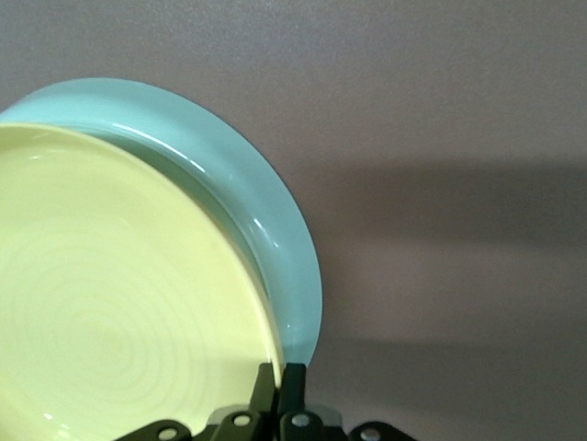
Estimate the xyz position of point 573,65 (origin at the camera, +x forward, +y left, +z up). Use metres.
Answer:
(0.134, -0.091, 0.051)

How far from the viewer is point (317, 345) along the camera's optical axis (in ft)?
0.614

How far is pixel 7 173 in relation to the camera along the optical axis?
0.558 ft

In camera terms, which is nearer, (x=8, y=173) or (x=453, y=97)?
(x=453, y=97)

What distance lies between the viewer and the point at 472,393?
0.577 ft

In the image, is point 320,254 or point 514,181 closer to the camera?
point 514,181

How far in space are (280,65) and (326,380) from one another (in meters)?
0.136

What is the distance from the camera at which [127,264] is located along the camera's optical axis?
173mm

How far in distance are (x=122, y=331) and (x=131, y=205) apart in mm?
59

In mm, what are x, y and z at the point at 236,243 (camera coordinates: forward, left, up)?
(157, 21, -9)

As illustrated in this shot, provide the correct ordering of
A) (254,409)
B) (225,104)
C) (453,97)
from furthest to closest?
(225,104), (453,97), (254,409)

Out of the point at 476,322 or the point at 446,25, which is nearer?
the point at 446,25

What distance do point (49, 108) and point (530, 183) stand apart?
191mm

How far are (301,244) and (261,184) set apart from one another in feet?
0.094

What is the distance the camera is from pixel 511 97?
0.464ft

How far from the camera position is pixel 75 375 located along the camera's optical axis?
199mm

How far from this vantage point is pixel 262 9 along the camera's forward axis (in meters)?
0.153

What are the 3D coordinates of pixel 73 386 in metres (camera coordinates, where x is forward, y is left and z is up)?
(0.201, 0.104, -0.079)

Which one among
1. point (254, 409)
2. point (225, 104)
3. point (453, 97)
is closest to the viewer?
point (254, 409)

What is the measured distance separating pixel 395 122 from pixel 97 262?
0.131m

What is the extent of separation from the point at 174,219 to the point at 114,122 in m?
0.049

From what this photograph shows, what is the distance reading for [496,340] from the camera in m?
0.167

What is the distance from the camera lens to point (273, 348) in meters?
0.146
